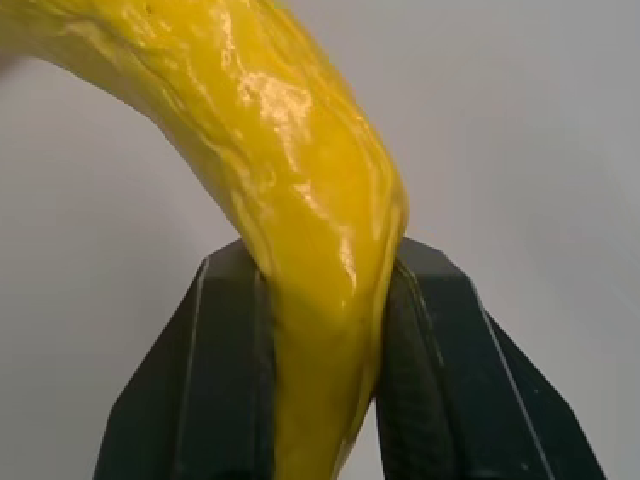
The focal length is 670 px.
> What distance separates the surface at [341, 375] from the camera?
Approximately 0.079 meters
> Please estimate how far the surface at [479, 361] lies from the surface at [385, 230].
Approximately 0.020 meters
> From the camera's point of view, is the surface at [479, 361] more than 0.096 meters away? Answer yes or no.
No
